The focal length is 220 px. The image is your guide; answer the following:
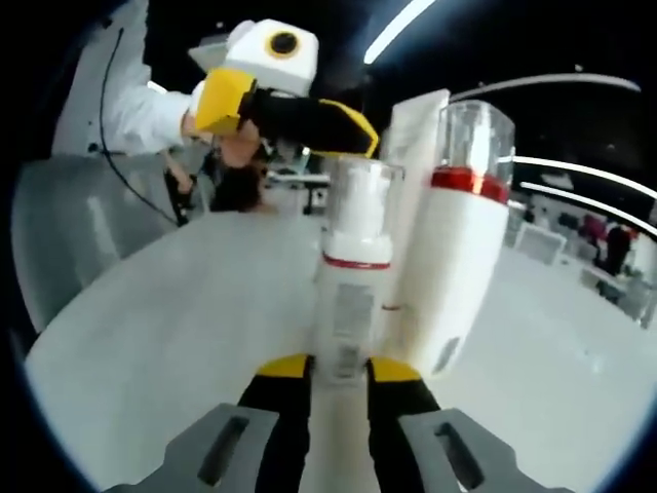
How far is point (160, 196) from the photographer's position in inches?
14.69

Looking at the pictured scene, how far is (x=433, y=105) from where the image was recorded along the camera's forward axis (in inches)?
4.14

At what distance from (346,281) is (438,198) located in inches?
2.46

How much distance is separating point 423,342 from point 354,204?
0.276 feet

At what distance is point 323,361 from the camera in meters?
0.101

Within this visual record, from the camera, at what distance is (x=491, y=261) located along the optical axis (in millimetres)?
92

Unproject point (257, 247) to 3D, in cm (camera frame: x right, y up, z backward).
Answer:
(-13.8, 1.6, -34.0)

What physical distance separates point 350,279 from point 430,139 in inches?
3.91

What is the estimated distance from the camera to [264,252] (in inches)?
12.63

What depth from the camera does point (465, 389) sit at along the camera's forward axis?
11.1 centimetres

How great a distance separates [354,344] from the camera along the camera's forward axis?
0.316ft

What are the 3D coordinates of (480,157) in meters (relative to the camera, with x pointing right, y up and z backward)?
(0.068, 0.048, -0.082)

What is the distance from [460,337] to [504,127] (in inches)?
4.62

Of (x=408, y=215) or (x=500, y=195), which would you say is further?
(x=408, y=215)

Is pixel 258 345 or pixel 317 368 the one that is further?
pixel 258 345

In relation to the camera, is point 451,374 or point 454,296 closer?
point 454,296

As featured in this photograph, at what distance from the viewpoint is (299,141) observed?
10.4cm

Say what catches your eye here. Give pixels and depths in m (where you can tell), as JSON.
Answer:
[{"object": "white table", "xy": [154, 308]}, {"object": "big bottle", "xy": [452, 277], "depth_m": 0.094}, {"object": "small bottle", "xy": [352, 277], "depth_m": 0.083}, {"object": "flat white tube", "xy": [411, 164], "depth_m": 0.124}]
